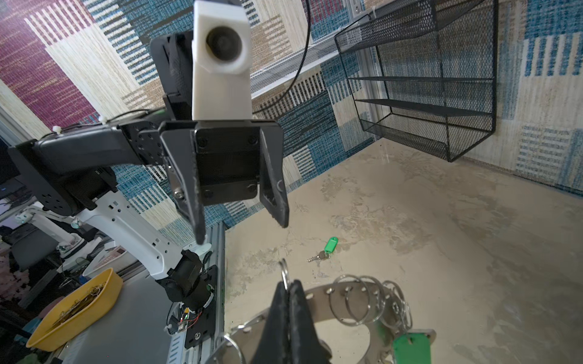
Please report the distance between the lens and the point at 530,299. 11.4 inches
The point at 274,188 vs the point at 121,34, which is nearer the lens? the point at 274,188
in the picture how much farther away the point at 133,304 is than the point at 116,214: 10.3 inches
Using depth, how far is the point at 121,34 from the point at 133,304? 29.4 inches
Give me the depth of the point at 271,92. 27.4 inches
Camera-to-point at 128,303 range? 26.3 inches
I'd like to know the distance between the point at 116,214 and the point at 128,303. 18.1 inches
